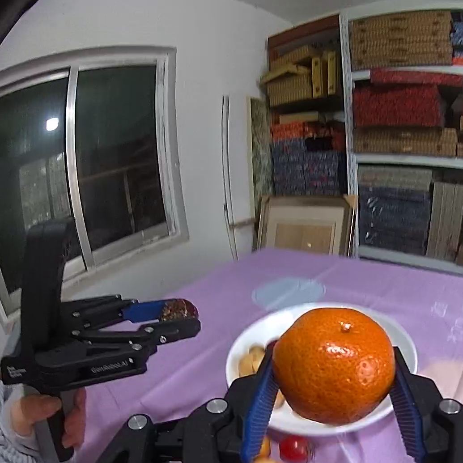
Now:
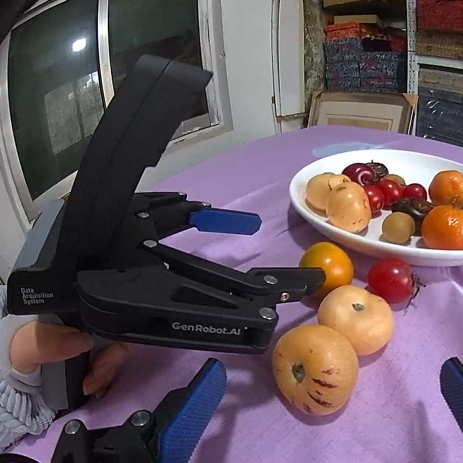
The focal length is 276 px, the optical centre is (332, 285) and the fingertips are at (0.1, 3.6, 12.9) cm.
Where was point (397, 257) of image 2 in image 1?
[299, 435]
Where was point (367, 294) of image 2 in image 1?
out of view
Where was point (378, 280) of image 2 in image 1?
[284, 452]
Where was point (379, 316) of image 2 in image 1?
out of view
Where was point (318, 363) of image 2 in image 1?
out of view
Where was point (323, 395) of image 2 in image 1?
out of view
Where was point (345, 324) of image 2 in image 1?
out of view
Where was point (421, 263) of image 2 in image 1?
[317, 435]
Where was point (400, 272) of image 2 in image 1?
[298, 445]
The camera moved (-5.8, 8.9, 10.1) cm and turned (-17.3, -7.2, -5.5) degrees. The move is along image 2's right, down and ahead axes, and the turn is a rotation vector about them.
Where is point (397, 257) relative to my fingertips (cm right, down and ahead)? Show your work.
Match in image 1: (299, 435)
Lens distortion: too large to triangulate
Depth by eye: about 19.3 cm
Right of the camera: about 4.7 cm
Down from the camera: about -2.0 cm
Offset = (right, down, depth) - fingertips = (4.7, -2.0, 19.3) - (0.1, 3.6, 12.9) = (4.6, -5.6, 6.4) cm
Between the fingers? no
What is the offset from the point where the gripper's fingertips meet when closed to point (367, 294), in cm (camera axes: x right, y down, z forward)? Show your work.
Match in image 1: out of view, so can't triangulate
Depth by eye: about 16.2 cm
Right of the camera = (x - centre x) * depth / focal length = (367 - 332) * 16.2 / 276 = 2.1 cm
Down from the camera = (y - centre y) * depth / focal length = (294 - 285) * 16.2 / 276 = 0.5 cm
Offset = (right, down, depth) - fingertips = (2.1, 0.5, 16.2) - (0.1, 3.6, 12.9) = (2.0, -3.1, 3.3) cm
Between the fingers? no
